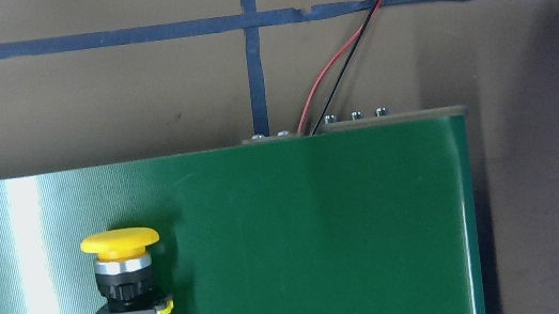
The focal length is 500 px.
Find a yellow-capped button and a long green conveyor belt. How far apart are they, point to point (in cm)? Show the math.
Yellow-capped button: pixel (122, 245), depth ≈ 25.8 cm
Long green conveyor belt: pixel (316, 261), depth ≈ 27.4 cm
Offset across the image ≈ 10.3 cm
Depth offset = 27.4 - 25.8 = 1.6 cm
Straight-line distance = √(offset across the image² + depth offset²) = √(10.3² + 1.6²) = 10.4 cm
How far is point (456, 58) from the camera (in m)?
0.335
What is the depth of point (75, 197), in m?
0.271
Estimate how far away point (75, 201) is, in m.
0.271
